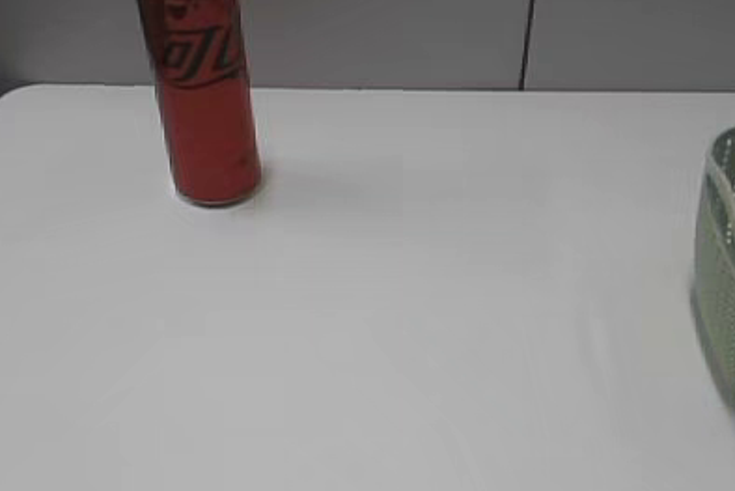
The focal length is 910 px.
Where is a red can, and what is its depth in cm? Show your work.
Location: (200, 81)
Opposite edges: (154, 86), (247, 74)
Span in the image = sqrt((247 - 154)**2 + (86 - 74)**2) = 94 px
True span ~ 5.2 cm
Depth = focal length * true span / span in the image = 910 * 5.2 / 94 = 50.3 cm
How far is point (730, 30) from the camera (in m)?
0.669
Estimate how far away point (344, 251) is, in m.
0.553
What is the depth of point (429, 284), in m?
0.537
